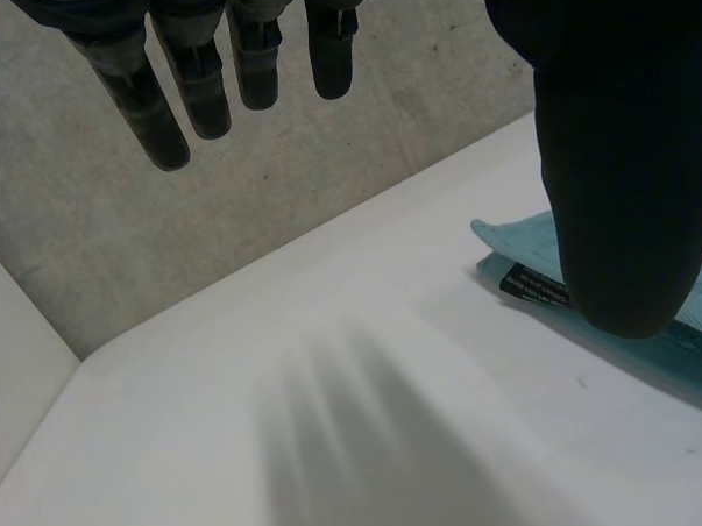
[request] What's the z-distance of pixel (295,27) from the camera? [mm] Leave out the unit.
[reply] 618
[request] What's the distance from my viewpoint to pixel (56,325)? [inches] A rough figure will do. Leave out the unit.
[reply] 25
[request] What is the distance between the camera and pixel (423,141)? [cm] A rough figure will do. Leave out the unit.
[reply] 70
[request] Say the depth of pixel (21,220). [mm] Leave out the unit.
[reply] 589
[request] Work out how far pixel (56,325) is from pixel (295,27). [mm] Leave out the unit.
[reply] 526
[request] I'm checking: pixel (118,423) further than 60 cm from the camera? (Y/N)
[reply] N
